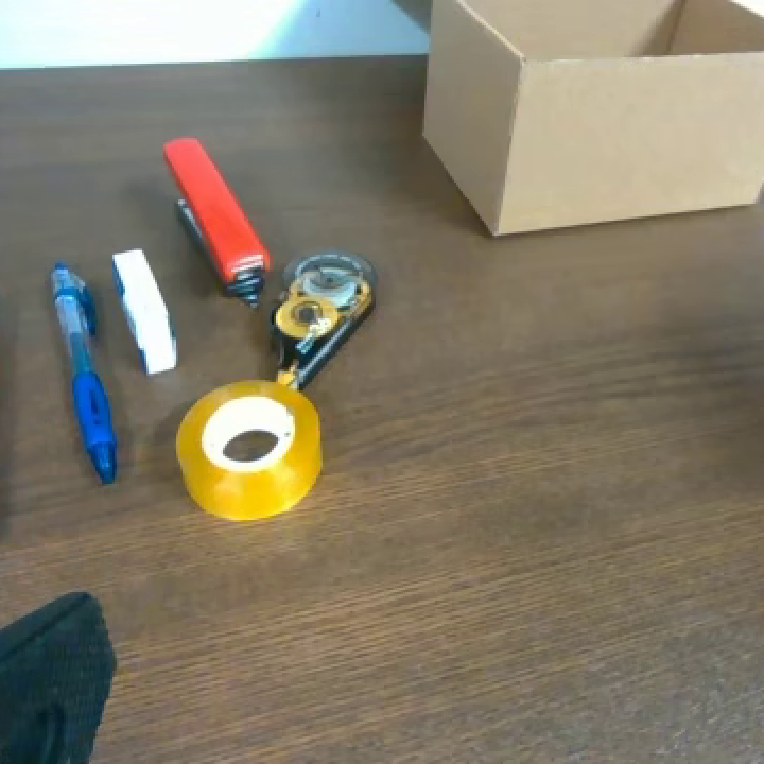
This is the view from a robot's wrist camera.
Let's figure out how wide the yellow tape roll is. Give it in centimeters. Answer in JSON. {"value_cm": 5.1}
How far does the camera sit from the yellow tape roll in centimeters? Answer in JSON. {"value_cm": 25.0}
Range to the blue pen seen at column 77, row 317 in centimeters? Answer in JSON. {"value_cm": 31.2}
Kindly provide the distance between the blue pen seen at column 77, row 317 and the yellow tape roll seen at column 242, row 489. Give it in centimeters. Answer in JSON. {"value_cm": 13.3}
